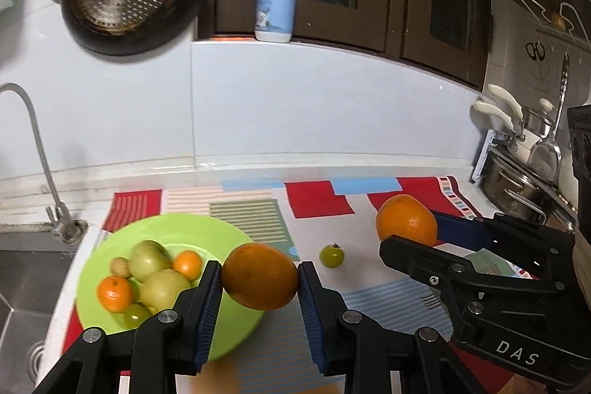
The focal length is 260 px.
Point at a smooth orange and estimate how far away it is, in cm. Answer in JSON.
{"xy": [260, 276], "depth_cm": 10.9}
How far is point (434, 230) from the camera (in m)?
0.13
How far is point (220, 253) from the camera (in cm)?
31.4
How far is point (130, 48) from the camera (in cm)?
28.6
